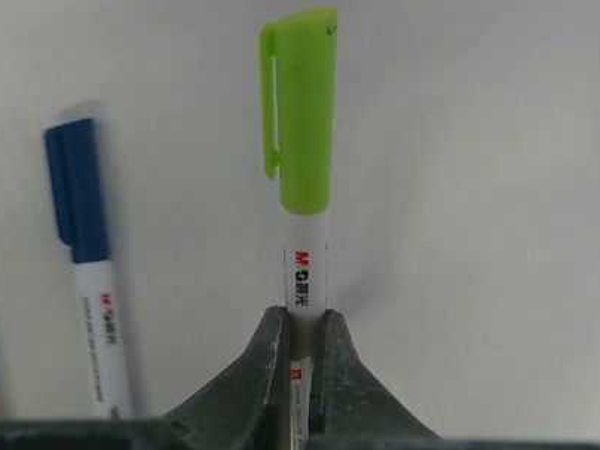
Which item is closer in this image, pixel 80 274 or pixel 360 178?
pixel 80 274

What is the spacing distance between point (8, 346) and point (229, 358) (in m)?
0.063

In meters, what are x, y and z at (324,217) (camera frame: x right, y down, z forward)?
(0.006, -0.002, 0.128)

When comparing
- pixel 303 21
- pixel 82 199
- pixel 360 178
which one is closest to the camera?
pixel 303 21

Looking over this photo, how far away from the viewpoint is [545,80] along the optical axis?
0.206 m

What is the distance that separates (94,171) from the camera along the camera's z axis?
17.1 cm

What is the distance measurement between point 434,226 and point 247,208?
0.209 ft

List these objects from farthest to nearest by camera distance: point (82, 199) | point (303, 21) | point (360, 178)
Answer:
point (360, 178) → point (82, 199) → point (303, 21)

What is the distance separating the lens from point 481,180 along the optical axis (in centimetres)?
20.0

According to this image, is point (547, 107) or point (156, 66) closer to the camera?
point (156, 66)

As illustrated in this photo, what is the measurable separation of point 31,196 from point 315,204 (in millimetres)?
93

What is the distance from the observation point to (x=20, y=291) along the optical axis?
0.171m

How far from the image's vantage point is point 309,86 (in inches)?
4.43

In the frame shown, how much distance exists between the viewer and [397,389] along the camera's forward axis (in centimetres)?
19.4

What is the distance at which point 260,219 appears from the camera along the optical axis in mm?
185

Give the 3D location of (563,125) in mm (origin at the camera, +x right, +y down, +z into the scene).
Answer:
(96, -36, 207)

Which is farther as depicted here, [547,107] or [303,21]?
[547,107]

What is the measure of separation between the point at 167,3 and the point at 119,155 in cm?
4.8

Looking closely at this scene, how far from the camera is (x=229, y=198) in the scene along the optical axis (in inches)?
7.20

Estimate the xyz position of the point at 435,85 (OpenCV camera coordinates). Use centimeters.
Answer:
(4.6, -4.7, 19.7)

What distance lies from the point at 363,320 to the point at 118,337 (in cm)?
7.7

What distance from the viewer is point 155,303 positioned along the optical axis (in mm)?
178

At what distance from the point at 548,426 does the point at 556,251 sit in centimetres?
6.5
